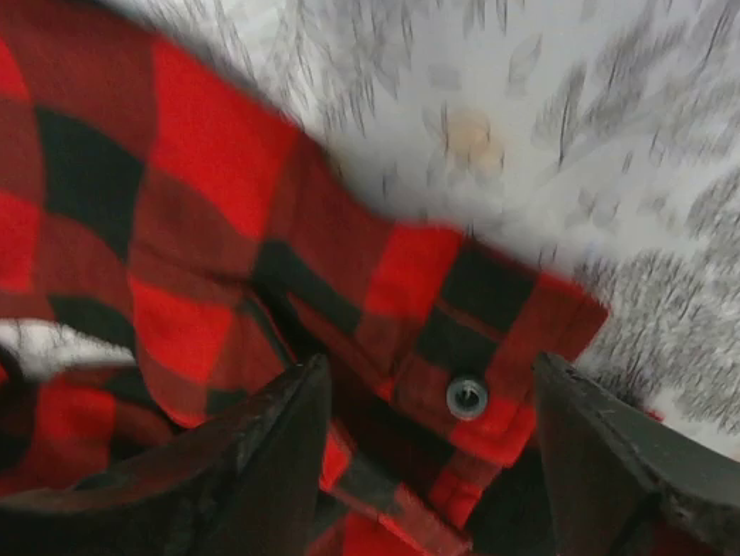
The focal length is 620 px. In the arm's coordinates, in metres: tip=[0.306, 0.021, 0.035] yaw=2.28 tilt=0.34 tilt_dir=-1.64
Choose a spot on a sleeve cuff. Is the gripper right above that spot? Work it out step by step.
Sleeve cuff: pixel (465, 325)
Spot straight below the gripper: (450, 311)
Gap right in the picture ≈ 0.005 m
Gap up in the picture ≈ -0.004 m
Picture right, in the arm's axes = (cos(yaw), sin(yaw)) = (cos(2.28), sin(2.28)) = (-0.651, 0.759)
Picture up, in the arm's axes = (-sin(yaw), cos(yaw)) = (-0.759, -0.651)
Move = gap right · picture right + gap up · picture up = 0.005 · (-0.651, 0.759) + (-0.004) · (-0.759, -0.651) = (0.000, 0.006) m
Target = tip + move = (0.306, 0.021) + (0.000, 0.006) = (0.306, 0.027) m
Distance to move = √(0.000² + 0.006²) = 0.006 m
Lined up (within 0.02 m)? 0.006 < 0.02, so yes
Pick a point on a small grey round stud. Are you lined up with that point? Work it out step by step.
Small grey round stud: pixel (465, 395)
Spot straight below the gripper: (450, 311)
Gap right in the picture ≈ 0.007 m
Gap up in the picture ≈ -0.024 m
Picture right, in the arm's axes = (cos(yaw), sin(yaw)) = (cos(2.28), sin(2.28)) = (-0.651, 0.759)
Picture up, in the arm's axes = (-sin(yaw), cos(yaw)) = (-0.759, -0.651)
Move = gap right · picture right + gap up · picture up = 0.007 · (-0.651, 0.759) + (-0.024) · (-0.759, -0.651) = (0.014, 0.021) m
Target = tip + move = (0.306, 0.021) + (0.014, 0.021) = (0.320, 0.042) m
Distance to move = √(0.014² + 0.021²) = 0.025 m
Lined up (within 0.02 m)? 0.025 ≥ 0.02, so no
